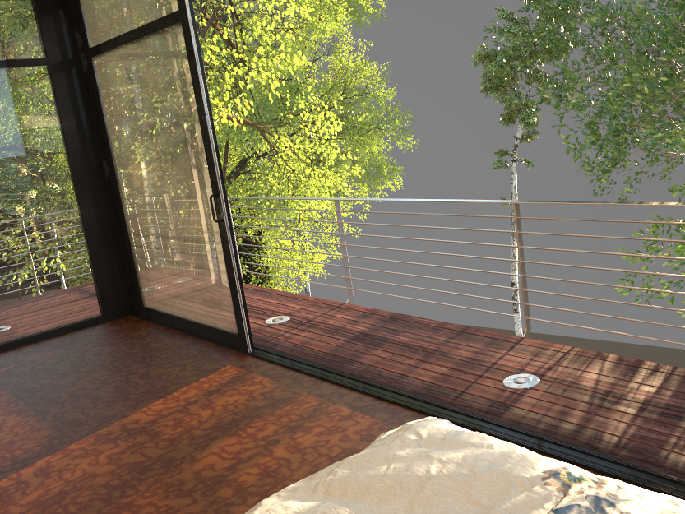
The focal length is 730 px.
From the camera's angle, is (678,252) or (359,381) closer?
(359,381)

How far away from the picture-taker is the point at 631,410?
293 cm

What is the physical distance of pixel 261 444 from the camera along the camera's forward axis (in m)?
3.22

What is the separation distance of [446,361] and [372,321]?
1.02m

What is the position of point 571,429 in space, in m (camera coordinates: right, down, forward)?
(0.92, 0.69, 2.86)

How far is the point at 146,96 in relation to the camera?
4809 mm

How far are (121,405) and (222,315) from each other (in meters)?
0.92

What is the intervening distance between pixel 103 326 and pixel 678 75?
18.2 ft

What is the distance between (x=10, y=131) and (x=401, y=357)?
11.0 feet

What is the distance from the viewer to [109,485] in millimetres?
3067

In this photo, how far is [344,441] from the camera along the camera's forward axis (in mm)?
3115

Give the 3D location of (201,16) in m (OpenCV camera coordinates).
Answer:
(-2.01, -3.45, 10.63)

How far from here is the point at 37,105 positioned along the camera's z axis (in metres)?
5.50

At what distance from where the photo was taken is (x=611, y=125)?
27.5ft

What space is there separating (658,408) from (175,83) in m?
3.22

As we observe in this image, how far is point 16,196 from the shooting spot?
546cm

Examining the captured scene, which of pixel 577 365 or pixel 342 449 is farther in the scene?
pixel 577 365

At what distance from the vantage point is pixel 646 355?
27316 millimetres

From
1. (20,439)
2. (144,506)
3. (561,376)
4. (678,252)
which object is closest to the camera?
(144,506)

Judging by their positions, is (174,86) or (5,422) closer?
(5,422)

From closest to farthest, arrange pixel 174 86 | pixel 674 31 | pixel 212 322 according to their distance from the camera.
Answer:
pixel 174 86 → pixel 212 322 → pixel 674 31

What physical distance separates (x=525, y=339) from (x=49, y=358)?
126 inches

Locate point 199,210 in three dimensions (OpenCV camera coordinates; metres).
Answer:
(-0.88, -0.29, 4.59)
